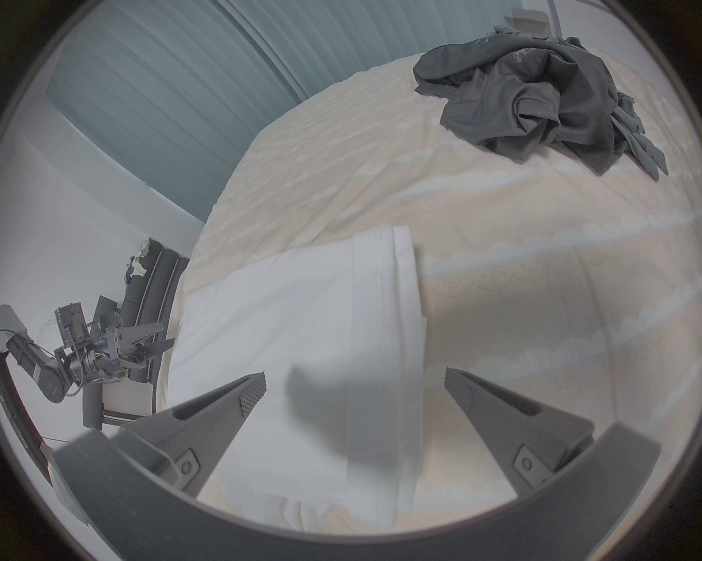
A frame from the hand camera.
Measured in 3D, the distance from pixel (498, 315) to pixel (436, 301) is 4.2cm.
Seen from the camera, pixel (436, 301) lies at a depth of 12.2cm.
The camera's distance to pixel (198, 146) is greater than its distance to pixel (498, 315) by 96.2cm.
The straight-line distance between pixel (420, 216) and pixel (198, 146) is 189.4cm.
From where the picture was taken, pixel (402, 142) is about 20.9cm away.
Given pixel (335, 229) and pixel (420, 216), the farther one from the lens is pixel (335, 229).
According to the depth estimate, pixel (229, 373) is 15.3cm from the camera.
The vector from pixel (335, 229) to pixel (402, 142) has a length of 15.4cm.
